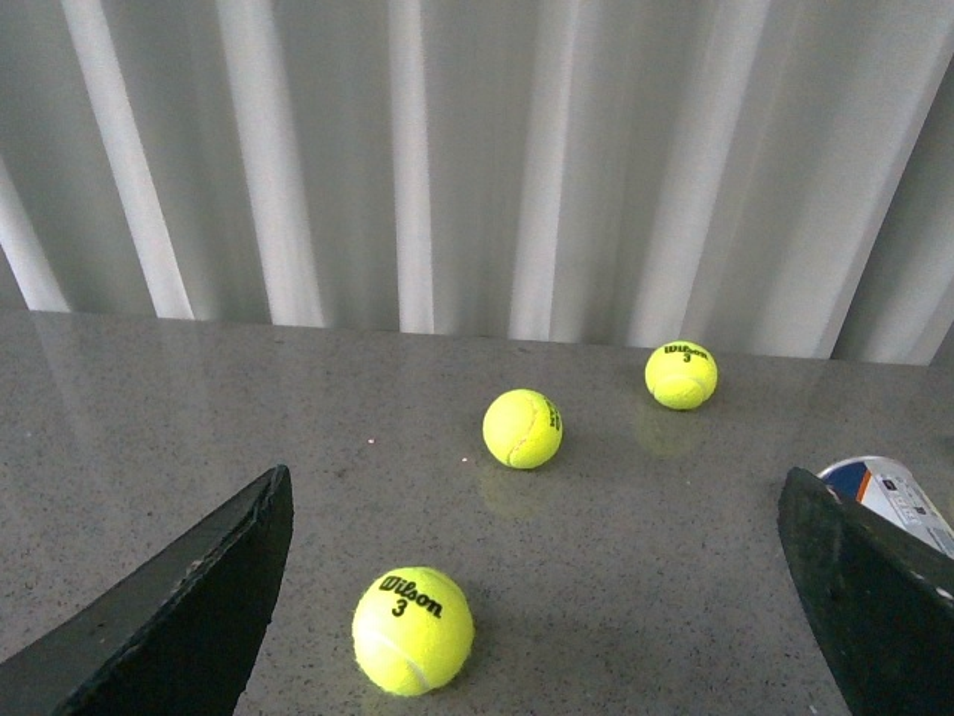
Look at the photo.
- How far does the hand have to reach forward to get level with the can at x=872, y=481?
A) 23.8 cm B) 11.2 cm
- A)
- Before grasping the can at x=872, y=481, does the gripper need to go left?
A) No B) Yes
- A)
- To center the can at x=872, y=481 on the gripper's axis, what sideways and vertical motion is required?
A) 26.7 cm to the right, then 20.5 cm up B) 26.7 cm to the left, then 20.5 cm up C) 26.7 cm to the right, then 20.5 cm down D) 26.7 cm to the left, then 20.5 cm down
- C)
